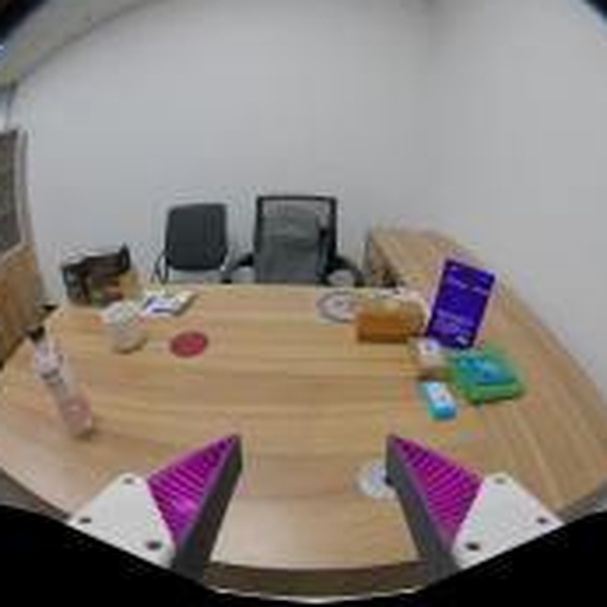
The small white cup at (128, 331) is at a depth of 23.0 in.
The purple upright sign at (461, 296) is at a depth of 24.2 in.
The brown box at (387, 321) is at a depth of 25.2 in.
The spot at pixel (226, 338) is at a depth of 26.3 in.
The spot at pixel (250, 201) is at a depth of 73.1 in.
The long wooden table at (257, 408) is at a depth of 19.3 in.
